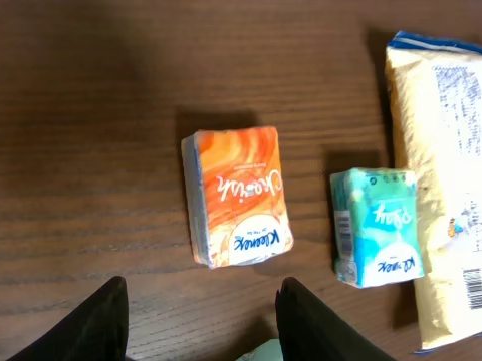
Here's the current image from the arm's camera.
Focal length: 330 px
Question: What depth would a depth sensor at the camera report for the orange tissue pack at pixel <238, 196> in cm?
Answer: It's 17.0 centimeters away.

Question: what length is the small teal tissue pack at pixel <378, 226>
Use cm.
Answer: Best guess, 7.2 centimeters.

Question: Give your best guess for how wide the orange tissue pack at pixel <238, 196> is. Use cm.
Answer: I'd estimate 5.4 centimeters.

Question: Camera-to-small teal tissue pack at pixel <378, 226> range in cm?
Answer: Somewhere near 19.6 centimeters.

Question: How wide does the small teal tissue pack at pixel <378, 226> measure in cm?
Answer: Approximately 4.9 centimeters.

